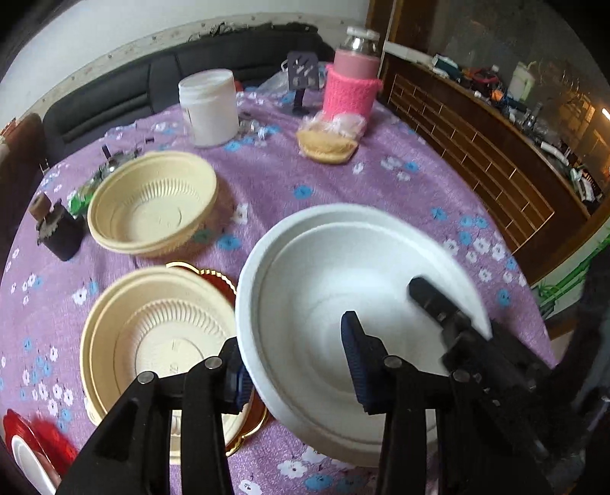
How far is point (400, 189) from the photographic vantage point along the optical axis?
0.919ft

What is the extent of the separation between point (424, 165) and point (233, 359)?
1.160 feet

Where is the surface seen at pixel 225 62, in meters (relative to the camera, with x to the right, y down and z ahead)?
(-0.404, -0.990, 0.844)

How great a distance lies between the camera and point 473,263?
234 millimetres

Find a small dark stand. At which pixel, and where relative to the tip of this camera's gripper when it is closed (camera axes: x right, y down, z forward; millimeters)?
(301, 80), offset (-3, -341, 196)

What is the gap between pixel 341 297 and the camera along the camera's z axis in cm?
16.1

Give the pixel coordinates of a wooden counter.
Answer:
(496, 133)

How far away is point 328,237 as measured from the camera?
0.148m

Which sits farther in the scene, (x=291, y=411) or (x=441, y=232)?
(x=441, y=232)

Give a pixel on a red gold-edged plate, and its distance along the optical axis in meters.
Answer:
(217, 276), 0.183 meters

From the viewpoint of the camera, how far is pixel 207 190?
0.204m

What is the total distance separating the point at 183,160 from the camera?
0.226 meters

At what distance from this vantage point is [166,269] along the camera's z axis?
0.151 m

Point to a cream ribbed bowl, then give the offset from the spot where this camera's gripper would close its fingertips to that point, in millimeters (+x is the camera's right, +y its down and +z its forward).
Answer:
(153, 343), offset (-127, 39, 27)

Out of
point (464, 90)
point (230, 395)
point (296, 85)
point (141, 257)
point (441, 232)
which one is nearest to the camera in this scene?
point (230, 395)

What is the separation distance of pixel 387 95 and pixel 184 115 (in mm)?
1153

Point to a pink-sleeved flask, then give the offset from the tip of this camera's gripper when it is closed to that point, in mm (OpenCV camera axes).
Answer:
(353, 84), offset (68, -272, 125)

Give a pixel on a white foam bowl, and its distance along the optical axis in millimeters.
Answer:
(324, 289), 158 millimeters

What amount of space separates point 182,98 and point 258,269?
292 millimetres

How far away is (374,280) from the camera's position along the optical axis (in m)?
0.165

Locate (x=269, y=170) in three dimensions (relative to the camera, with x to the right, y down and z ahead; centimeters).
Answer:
(-4.4, -10.9, 28.4)

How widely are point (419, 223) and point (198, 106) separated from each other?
1.054 ft

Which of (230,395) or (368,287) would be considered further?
(368,287)
